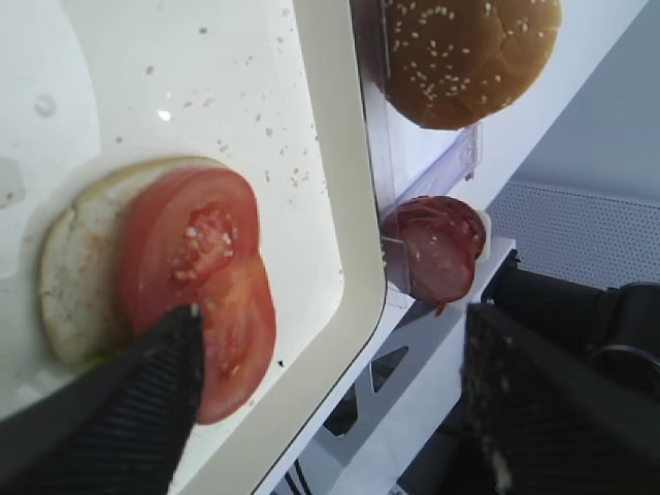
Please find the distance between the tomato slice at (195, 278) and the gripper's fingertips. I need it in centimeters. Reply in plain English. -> Roughly 6.5 cm.
